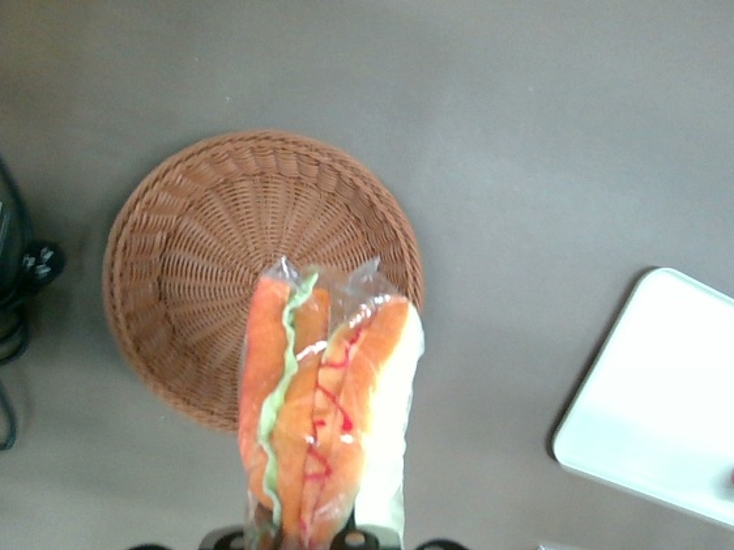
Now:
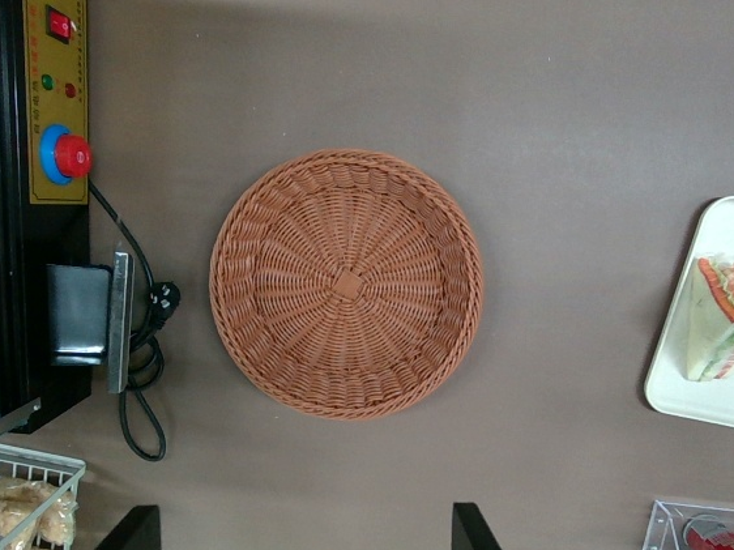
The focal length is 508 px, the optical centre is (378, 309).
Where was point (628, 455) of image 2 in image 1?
[525, 501]
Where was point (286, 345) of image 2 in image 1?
[188, 340]
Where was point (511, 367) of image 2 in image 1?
[429, 400]
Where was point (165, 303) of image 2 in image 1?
[43, 268]
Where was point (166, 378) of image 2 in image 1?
[31, 355]
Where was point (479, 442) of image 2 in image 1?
hidden
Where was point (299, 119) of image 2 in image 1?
[249, 86]
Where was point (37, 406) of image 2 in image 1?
out of view
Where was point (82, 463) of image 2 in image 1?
out of view
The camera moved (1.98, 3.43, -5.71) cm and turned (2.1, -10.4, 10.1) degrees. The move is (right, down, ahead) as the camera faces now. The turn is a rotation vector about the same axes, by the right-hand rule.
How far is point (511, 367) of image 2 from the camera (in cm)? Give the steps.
Match in image 1: (429, 400)
Lens distortion: small
Corrected for the turn = (429, 400) rotated by (-2.1, 10.4, -10.1) degrees = (543, 404)
Disparity in y = 404 − 367 = 37 px
Pixels from centre = 404 − 309 = 95 px
Depth = (focal length × move down − pixels from centre × move ahead) / disparity = (508 × 3.43 − 95 × (-5.71)) / 37 = (1742.44 − (-542.45)) / 37 = 2284.89 / 37 = 61.8 cm
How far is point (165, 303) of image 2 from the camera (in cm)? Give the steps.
Match in image 1: (43, 268)
Lens distortion: small
Corrected for the turn = (43, 268) rotated by (-2.1, 10.4, -10.1) degrees = (162, 336)
Disparity in y = 336 − 303 = 33 px
Pixels from centre = 336 − 309 = 27 px
Depth = (focal length × move down − pixels from centre × move ahead) / disparity = (508 × 3.43 − 27 × (-5.71)) / 33 = (1742.44 − (-154.17)) / 33 = 1896.61 / 33 = 57.5 cm
